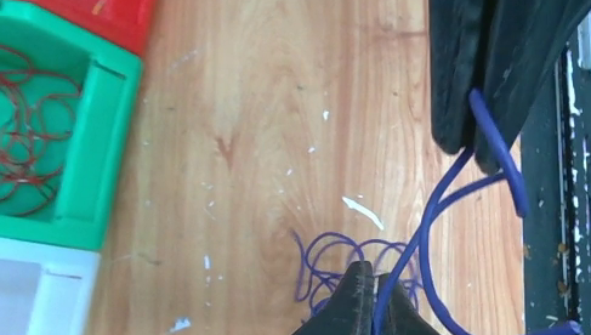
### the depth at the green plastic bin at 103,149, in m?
0.328 m

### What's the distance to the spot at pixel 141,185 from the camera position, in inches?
14.2 in

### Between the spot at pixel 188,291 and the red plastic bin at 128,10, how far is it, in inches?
7.0 in

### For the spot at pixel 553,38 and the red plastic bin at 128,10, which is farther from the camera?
the red plastic bin at 128,10

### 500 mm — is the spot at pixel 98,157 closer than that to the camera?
yes

